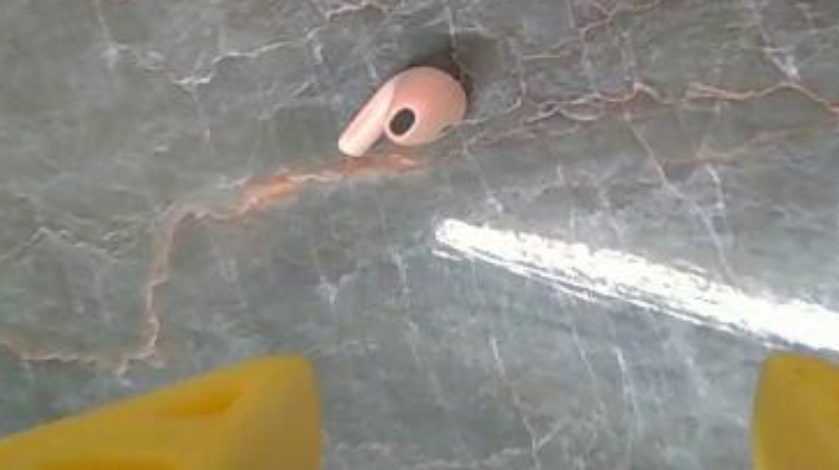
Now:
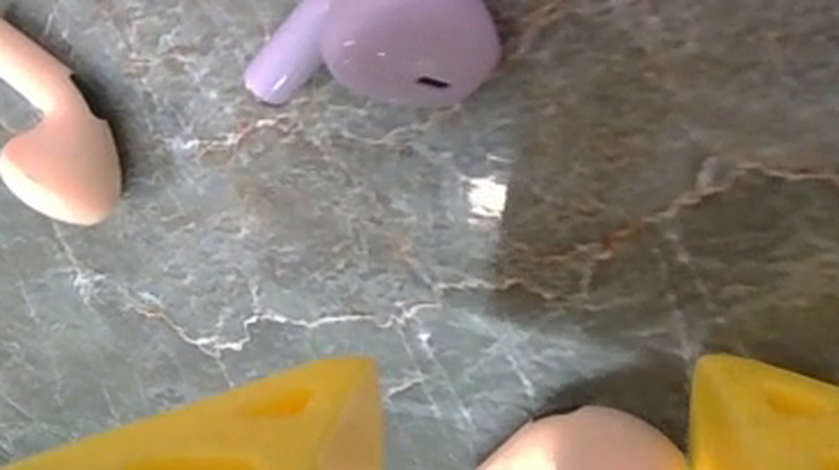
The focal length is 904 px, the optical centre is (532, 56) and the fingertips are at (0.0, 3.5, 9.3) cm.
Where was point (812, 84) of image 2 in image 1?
out of view
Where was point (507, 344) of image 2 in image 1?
[362, 45]
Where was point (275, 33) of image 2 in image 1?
out of view
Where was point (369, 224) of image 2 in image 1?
out of view
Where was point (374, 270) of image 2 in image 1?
[292, 9]
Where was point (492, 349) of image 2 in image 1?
[353, 50]
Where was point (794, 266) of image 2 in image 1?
out of view
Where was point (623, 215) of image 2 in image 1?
out of view
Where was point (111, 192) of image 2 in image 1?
out of view
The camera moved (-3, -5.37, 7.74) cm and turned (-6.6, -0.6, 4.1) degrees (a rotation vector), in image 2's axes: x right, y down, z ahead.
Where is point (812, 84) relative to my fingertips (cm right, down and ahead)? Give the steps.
Same point in image 1: out of view, so can't triangulate
Depth ≈ 7.7 cm
Right of the camera = (x - centre x) · depth / focal length = (812 - 532) · 7.7 / 904 = 2.4 cm
Down from the camera = (y - centre y) · depth / focal length = (84 - 56) · 7.7 / 904 = 0.2 cm
From the fingertips = (right, down, depth) - fingertips = (2.4, 0.2, 7.7) - (0.0, 3.5, 9.3) = (2.4, -3.3, -1.6) cm
Between the fingers? no
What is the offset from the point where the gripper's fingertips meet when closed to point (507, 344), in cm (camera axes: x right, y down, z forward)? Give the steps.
Same point in image 1: (362, 45)
Lens distortion: small
With the camera's turn undone = (362, 45) rotated by (6.6, 0.6, -4.1) degrees = (366, -48)
Shift in y = -48 - 344 = -392 px
Pixels from centre = -48 - 56 = -104 px
Depth = (focal length · move down - pixels from centre · move ahead) / shift = (904 · (-5.37) - (-104) · 7.74) / (-392) = (-4854.48 - (-804.96)) / (-392) = -4049.52 / (-392) = 10.3 cm
Right of the camera = (x - centre x) · depth / focal length = (507 - 532) · 10.3 / 904 = -0.3 cm
Down from the camera = (y - centre y) · depth / focal length = (344 - 56) · 10.3 / 904 = 3.3 cm
From the fingertips = (right, down, depth) - fingertips = (-0.3, 3.3, 10.3) - (0.0, 3.5, 9.3) = (-0.3, -0.2, 1.0) cm
Between the fingers? maybe
